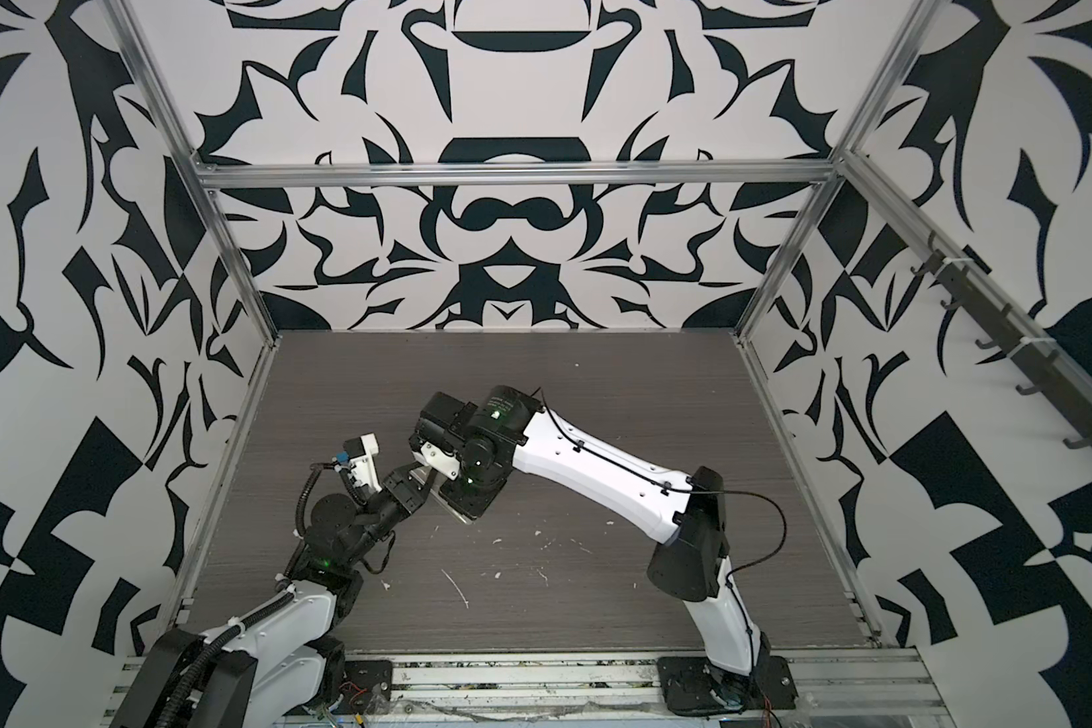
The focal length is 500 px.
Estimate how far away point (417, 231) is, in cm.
106.0
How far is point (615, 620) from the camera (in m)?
0.818
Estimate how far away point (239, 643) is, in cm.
46.9
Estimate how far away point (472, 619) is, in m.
0.820
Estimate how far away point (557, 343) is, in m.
1.253
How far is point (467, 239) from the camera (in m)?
1.076
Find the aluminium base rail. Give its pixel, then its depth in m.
(846, 685), 0.774 m
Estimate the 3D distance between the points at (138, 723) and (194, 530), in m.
0.609
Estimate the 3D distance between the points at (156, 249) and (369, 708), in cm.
82.7
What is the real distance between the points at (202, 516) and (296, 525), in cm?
49.8
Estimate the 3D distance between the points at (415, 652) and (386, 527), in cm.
23.2
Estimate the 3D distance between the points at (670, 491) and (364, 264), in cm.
86.3
